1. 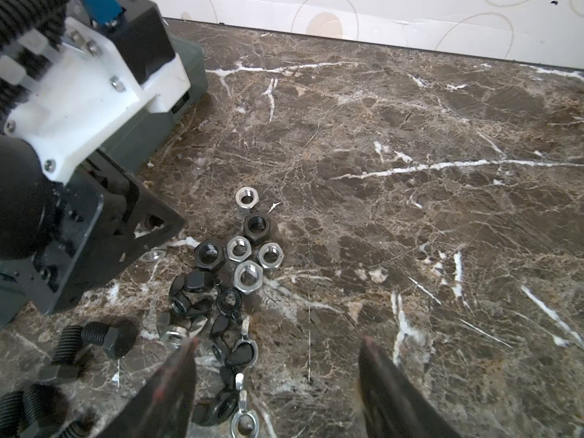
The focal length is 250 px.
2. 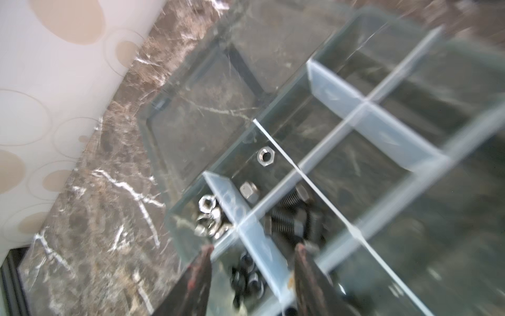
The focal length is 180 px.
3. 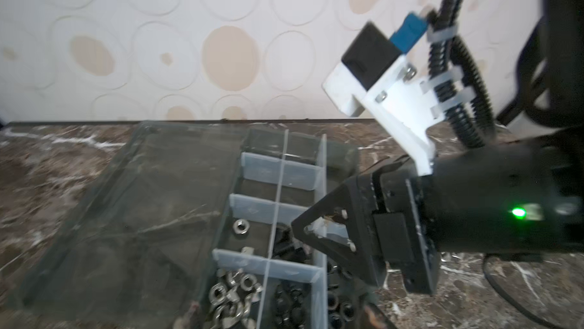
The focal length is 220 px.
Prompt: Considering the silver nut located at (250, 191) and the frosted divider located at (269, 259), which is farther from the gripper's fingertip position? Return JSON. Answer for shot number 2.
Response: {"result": "silver nut"}

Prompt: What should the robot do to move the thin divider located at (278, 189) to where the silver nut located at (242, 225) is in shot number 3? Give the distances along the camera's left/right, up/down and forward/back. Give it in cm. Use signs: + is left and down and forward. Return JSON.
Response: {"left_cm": 5.4, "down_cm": 5.0, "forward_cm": 1.9}

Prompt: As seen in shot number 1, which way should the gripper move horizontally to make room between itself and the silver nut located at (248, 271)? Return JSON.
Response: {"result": "right"}

